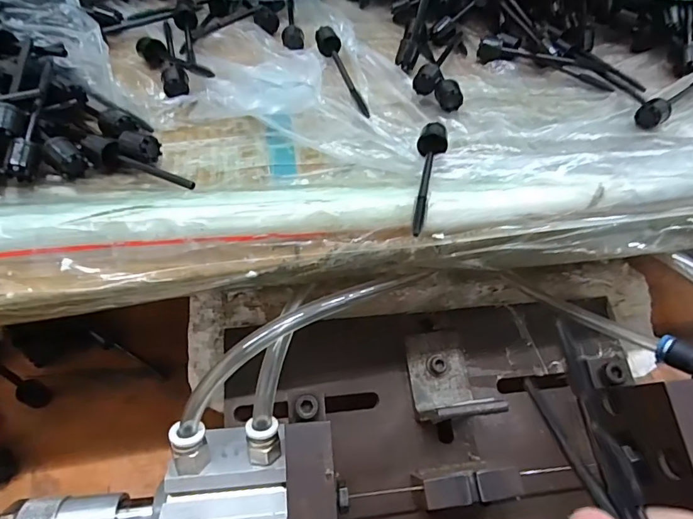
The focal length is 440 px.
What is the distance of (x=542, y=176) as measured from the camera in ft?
0.692

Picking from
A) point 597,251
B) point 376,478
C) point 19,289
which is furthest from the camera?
point 376,478

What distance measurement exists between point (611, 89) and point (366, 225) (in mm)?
214

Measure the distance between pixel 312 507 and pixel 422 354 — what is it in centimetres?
11.5

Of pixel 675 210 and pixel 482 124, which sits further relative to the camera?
pixel 482 124

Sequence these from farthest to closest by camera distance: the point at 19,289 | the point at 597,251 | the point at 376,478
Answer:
the point at 376,478 → the point at 597,251 → the point at 19,289

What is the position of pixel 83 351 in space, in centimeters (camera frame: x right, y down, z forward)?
(-18.5, 6.5, 31.1)

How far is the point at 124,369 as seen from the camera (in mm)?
307

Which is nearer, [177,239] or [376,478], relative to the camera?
[177,239]

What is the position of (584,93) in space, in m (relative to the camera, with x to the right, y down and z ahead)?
(0.158, -0.110, 0.294)

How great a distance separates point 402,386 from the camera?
26.2cm

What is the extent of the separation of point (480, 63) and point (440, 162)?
13.6 centimetres

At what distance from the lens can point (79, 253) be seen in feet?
0.601

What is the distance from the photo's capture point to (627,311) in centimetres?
31.2

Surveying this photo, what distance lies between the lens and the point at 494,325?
27.9 cm

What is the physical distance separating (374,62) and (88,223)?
20.5 centimetres

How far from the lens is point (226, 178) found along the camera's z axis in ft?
0.744

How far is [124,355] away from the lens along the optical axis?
12.26 inches

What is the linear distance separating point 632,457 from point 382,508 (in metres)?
0.131

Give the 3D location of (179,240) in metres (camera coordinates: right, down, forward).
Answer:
(-0.070, -0.008, 0.187)

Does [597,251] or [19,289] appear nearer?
[19,289]

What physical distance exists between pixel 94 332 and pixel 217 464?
175 millimetres

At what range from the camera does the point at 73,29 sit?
0.857 feet
